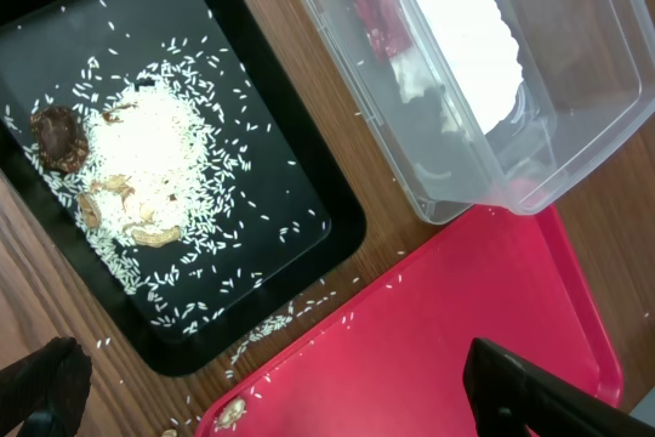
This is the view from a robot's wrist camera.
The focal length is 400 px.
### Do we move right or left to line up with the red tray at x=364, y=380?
right

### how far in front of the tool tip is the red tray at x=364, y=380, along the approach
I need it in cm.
17.9cm

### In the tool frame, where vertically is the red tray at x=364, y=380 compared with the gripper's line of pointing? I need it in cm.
down by 20.9cm

